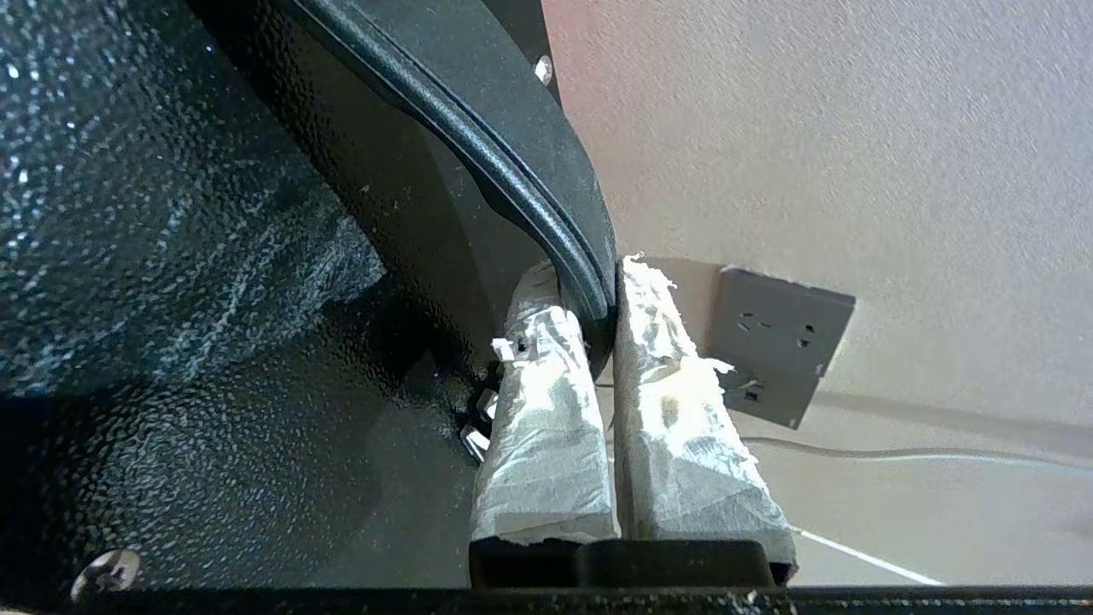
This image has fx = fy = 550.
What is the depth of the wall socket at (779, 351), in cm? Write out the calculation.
Actual size ~ 9.3 cm
Edge pixels: (711, 334), (828, 363)
Apparent size = sqrt((828 - 711)**2 + (363 - 334)**2) = 121 px
Distance = focal length * actual size / apparent size = 550 * 9.3 / 121 = 42.3 cm
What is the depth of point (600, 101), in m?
0.356
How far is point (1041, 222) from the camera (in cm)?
28.8
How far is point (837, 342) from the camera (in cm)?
40.6
